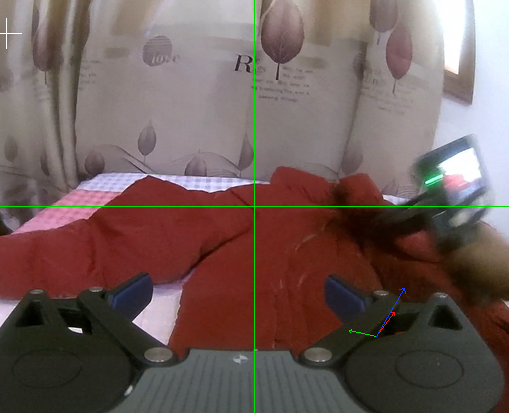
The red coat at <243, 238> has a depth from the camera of 38 cm.
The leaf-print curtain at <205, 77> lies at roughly 57 cm from the camera.
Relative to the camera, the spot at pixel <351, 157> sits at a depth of 62 cm.
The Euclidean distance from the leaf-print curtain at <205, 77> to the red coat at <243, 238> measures 40 cm.
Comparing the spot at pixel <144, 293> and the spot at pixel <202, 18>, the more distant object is the spot at pixel <202, 18>.
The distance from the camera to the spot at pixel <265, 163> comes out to 64 cm.
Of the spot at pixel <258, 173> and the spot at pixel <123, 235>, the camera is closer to the spot at pixel <123, 235>.
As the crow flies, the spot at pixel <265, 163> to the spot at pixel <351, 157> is 21 cm.
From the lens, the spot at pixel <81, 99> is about 53 cm away.
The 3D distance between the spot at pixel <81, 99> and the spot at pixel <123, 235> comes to 45 cm.
